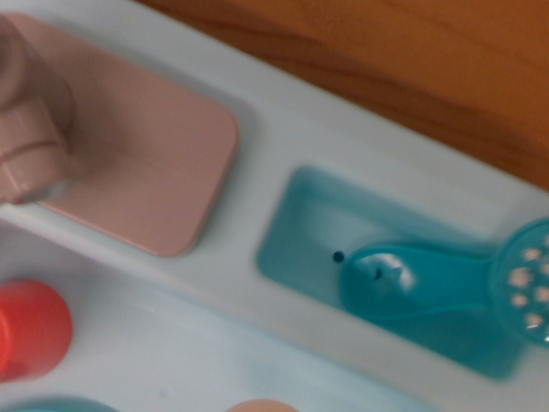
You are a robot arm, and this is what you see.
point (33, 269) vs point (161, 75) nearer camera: Point (161, 75).
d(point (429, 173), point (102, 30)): 11.7 centimetres.
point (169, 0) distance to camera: 31.0 centimetres.
